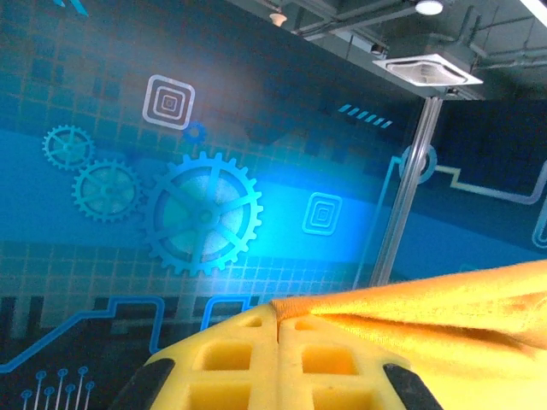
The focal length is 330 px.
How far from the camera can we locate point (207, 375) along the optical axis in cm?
5.9

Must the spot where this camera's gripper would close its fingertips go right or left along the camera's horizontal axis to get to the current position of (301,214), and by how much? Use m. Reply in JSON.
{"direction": "right", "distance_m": 0.072}

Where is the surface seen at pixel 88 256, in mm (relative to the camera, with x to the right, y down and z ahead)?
(-362, 102, 646)

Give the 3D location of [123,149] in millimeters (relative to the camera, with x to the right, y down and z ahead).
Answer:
(-285, -104, 629)

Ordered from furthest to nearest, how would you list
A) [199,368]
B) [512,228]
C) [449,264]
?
[449,264], [512,228], [199,368]

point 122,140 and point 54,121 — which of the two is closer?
point 54,121

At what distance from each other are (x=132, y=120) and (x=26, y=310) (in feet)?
1.33

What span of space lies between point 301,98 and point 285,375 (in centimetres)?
78.3

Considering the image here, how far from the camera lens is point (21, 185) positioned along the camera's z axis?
564 millimetres

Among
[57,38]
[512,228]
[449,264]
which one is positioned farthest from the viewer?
[449,264]

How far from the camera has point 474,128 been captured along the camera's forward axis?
87.1 centimetres

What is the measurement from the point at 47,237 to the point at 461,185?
3.175 ft

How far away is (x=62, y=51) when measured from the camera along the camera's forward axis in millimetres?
546

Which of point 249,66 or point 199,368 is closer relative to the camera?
point 199,368

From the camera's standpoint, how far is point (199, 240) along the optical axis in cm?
75.4

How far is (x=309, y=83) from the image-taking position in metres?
0.79

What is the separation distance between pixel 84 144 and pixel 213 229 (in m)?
0.31

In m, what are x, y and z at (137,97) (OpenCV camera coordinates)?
(-0.255, -0.200, 0.618)

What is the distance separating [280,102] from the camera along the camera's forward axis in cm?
76.5

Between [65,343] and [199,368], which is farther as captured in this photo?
[65,343]

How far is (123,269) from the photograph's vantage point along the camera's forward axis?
0.69 m

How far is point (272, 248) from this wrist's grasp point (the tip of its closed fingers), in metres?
0.77

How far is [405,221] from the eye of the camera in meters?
1.01

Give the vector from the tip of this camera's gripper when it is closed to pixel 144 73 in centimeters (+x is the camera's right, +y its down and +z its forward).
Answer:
(-24.1, -27.7, 52.0)

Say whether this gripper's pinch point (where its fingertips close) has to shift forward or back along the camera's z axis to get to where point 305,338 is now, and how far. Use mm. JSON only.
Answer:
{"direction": "back", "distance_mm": 21}

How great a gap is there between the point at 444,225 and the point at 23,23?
1.01 meters

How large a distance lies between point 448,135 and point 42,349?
3.590ft
